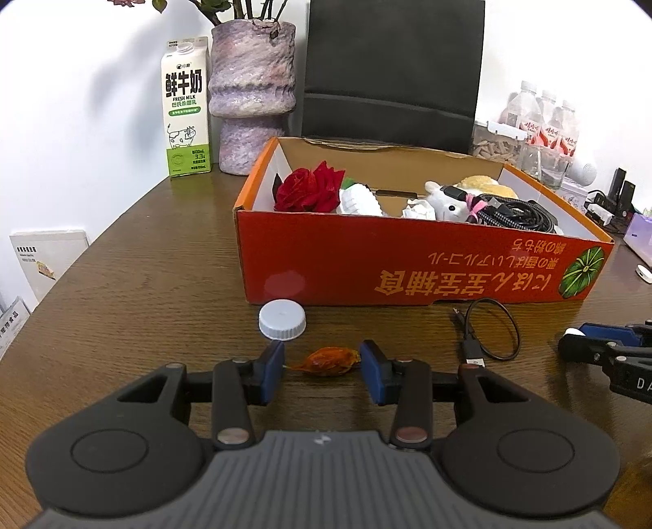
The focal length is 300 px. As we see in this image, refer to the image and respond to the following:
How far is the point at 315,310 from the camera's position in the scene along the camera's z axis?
20.5cm

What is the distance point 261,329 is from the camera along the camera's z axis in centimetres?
18.4

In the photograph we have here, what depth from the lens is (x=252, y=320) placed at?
19.6cm

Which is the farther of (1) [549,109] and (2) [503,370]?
(1) [549,109]

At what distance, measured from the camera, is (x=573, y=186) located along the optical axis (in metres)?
0.399

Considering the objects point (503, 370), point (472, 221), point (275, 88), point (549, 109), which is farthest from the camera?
point (549, 109)

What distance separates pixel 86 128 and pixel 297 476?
0.746m

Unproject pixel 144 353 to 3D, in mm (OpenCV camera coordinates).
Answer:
(-112, 51, 163)

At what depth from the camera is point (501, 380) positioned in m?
0.081

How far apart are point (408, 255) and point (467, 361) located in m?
0.075

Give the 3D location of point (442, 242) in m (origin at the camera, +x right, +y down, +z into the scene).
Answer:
(0.073, -0.019, 0.175)

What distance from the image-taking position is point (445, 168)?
1.209ft

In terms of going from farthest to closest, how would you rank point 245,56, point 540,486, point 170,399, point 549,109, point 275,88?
point 549,109
point 275,88
point 245,56
point 170,399
point 540,486

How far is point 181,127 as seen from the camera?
0.395 meters

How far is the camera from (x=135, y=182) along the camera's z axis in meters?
0.541

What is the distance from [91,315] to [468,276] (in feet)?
0.922

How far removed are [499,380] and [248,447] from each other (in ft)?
0.250

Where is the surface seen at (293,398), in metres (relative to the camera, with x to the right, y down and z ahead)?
(-0.016, 0.066, 0.150)

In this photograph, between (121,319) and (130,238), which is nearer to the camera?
(121,319)

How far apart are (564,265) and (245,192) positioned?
9.91 inches

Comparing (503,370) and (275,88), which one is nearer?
(503,370)

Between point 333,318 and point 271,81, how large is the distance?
334 millimetres

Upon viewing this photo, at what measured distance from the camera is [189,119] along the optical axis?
392 millimetres
